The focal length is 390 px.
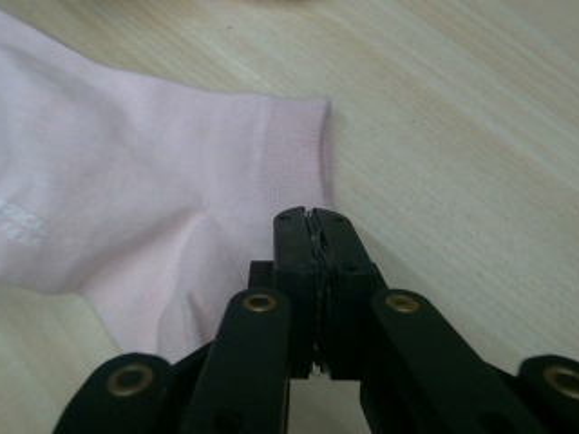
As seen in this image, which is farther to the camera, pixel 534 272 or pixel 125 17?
pixel 125 17

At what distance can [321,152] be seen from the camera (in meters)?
0.126

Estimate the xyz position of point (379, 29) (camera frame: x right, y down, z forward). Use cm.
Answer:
(3.1, -6.6, 13.9)

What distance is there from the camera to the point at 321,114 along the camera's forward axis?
0.421 ft

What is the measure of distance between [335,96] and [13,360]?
12.9 cm

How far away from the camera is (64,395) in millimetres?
109

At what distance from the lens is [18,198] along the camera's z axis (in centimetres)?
10.7

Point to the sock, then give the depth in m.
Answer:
[0,212], 0.105 m

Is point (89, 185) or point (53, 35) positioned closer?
point (89, 185)

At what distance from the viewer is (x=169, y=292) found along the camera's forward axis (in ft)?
0.314

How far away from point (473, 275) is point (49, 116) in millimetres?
136

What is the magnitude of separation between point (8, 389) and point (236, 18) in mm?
140

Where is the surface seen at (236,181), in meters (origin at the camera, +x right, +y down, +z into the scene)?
(-0.016, -0.010, 0.114)

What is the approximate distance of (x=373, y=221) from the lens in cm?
12.2

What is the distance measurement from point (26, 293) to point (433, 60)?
0.152 meters

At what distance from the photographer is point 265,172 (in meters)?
0.113

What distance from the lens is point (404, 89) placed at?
0.438ft

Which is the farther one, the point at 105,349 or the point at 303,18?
the point at 303,18
